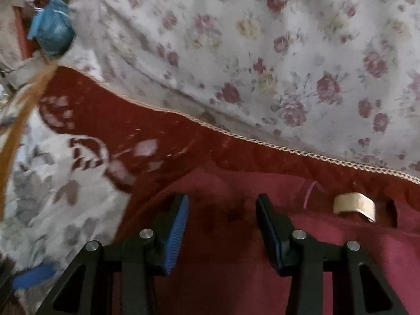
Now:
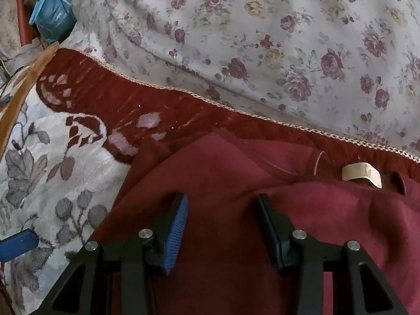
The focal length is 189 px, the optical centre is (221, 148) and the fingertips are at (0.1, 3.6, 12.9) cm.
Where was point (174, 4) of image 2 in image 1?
[165, 23]
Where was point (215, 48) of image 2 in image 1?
[208, 72]
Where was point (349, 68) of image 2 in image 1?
[346, 92]
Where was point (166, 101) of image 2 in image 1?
[163, 125]
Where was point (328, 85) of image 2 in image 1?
[324, 110]
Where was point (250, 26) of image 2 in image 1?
[242, 48]
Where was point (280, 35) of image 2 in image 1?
[274, 58]
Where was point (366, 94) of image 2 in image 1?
[364, 118]
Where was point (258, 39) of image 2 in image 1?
[251, 63]
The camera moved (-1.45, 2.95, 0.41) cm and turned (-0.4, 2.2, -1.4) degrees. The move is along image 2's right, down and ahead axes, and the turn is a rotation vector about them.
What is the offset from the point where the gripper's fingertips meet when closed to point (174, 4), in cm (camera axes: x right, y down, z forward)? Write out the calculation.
In image 1: (165, 23)
Lens distortion: too large to triangulate
Depth by eye ≈ 21.0 cm
Right of the camera ≈ -6.9 cm
Down from the camera ≈ -21.1 cm
Offset = (right, down, depth) - fingertips = (-6.9, -21.1, 21.0) - (0.1, 3.6, 12.9) = (-7.0, -24.7, 8.1) cm
Is that point where the fingertips would close? no
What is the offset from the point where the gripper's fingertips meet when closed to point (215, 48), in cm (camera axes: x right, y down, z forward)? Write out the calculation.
In image 1: (208, 72)
Lens distortion: too large to triangulate
Depth by eye ≈ 21.0 cm
Right of the camera ≈ -0.7 cm
Down from the camera ≈ -12.4 cm
Offset = (right, down, depth) - fingertips = (-0.7, -12.4, 21.0) - (0.1, 3.6, 12.9) = (-0.8, -16.0, 8.1) cm
Is that point where the fingertips would close? no
